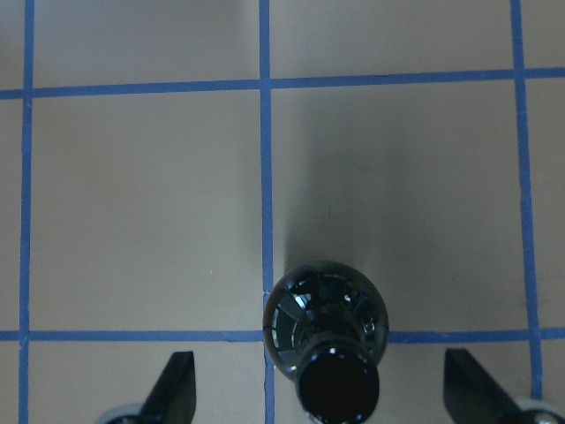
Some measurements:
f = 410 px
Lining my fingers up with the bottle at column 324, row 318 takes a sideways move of 0.5 centimetres to the right.
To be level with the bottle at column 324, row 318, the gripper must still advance 2.3 centimetres.
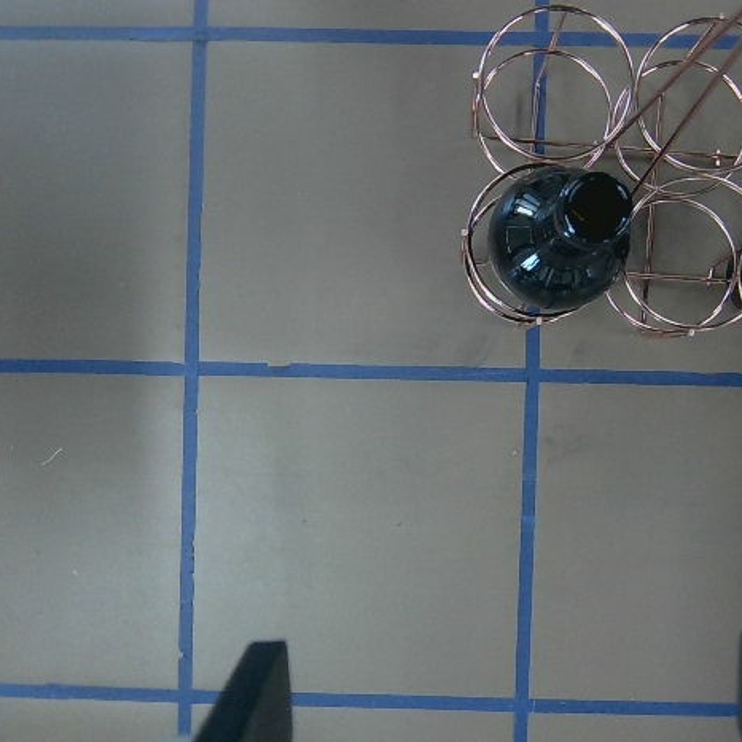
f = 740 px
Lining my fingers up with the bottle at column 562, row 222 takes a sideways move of 2.8 centimetres to the right.
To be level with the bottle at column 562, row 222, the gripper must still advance 12.4 centimetres.
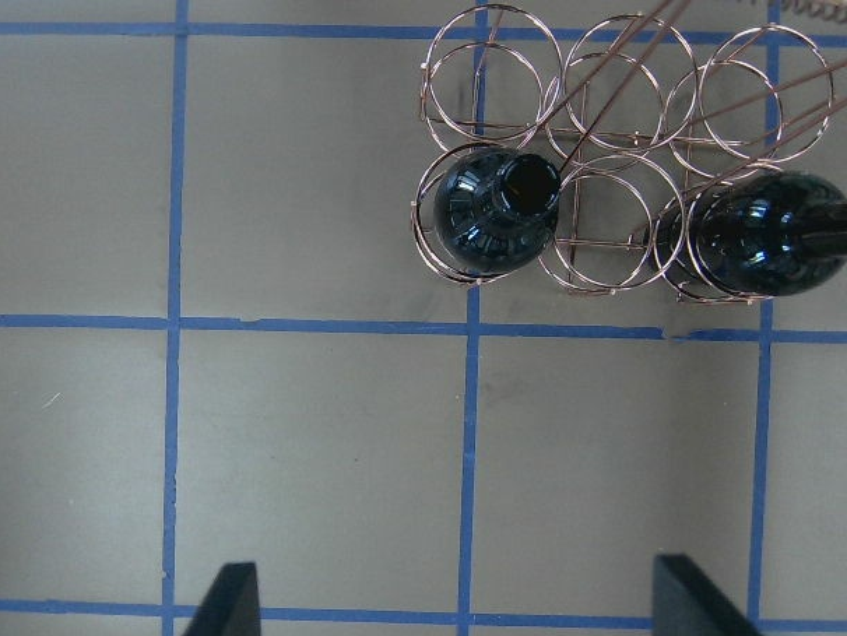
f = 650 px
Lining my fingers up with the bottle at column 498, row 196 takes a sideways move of 2.8 centimetres to the right.
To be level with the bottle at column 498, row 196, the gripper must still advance 12.4 centimetres.
